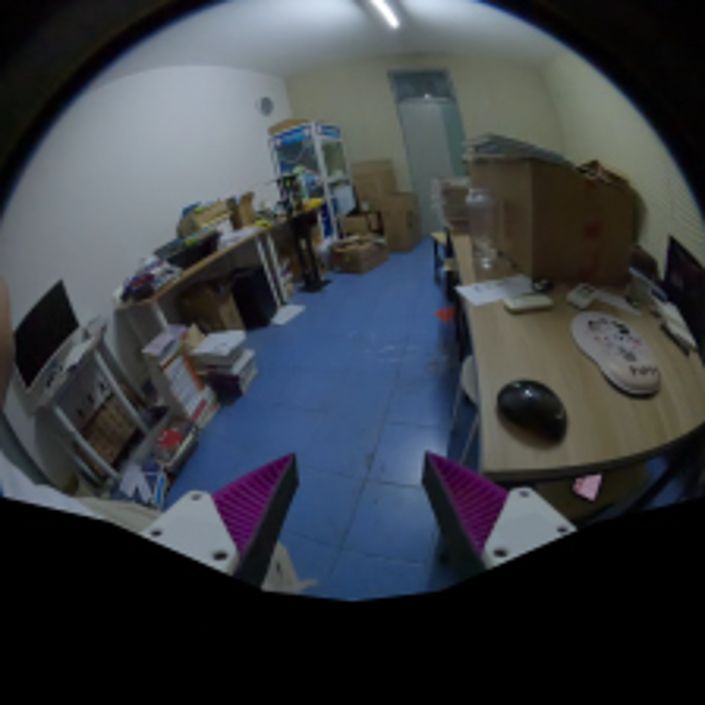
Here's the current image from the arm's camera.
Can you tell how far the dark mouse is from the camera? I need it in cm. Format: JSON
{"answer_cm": 26.5}
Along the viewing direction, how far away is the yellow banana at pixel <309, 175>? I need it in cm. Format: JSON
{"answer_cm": null}
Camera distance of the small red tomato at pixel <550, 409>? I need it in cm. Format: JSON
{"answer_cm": null}
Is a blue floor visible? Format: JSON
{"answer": true}
